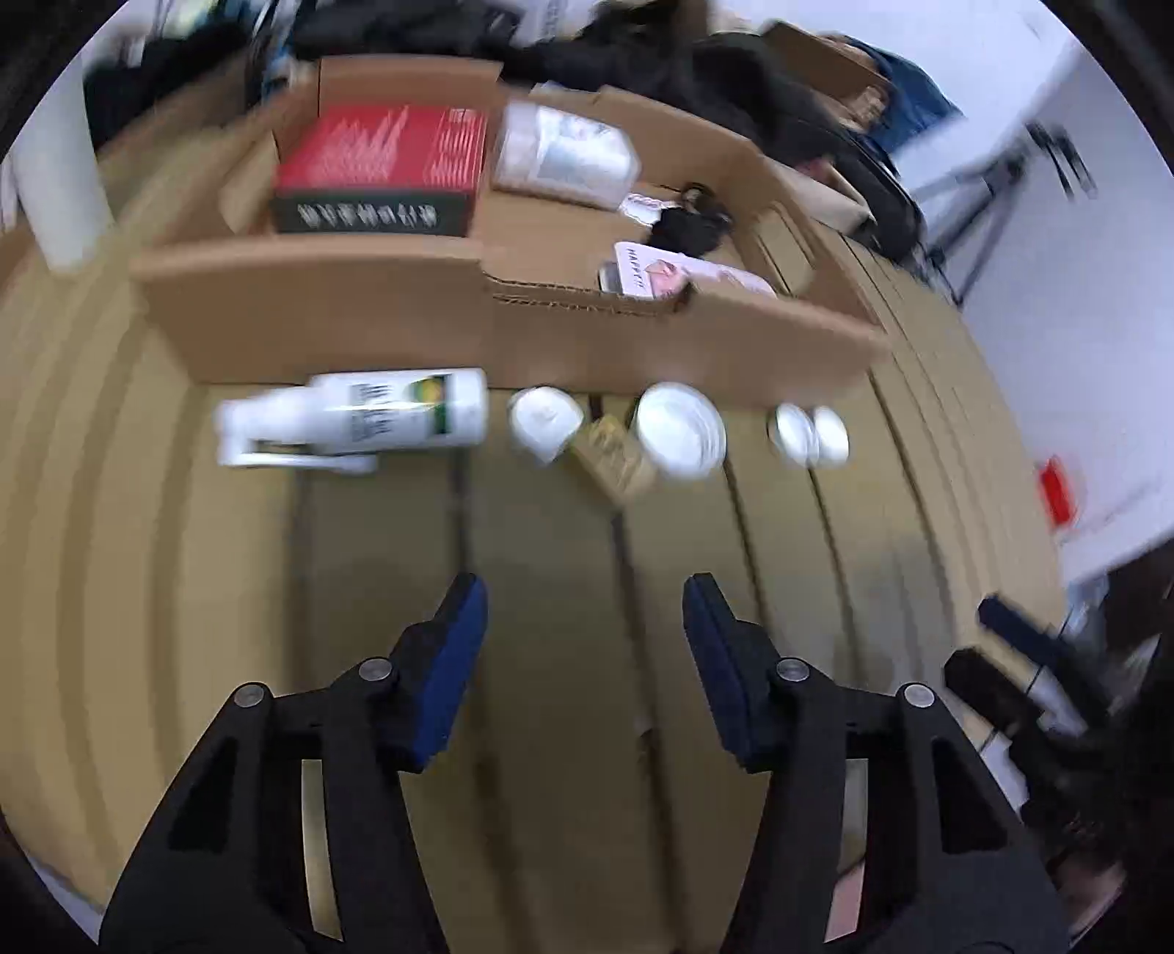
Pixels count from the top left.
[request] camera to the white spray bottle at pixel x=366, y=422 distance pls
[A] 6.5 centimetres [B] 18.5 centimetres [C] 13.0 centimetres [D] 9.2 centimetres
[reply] [C] 13.0 centimetres
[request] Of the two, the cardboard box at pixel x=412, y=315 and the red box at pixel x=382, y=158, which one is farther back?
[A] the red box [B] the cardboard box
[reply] [A] the red box
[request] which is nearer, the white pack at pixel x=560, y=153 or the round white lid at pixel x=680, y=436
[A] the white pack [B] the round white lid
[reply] [B] the round white lid
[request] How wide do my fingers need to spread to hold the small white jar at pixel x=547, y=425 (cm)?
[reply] 2.7 centimetres
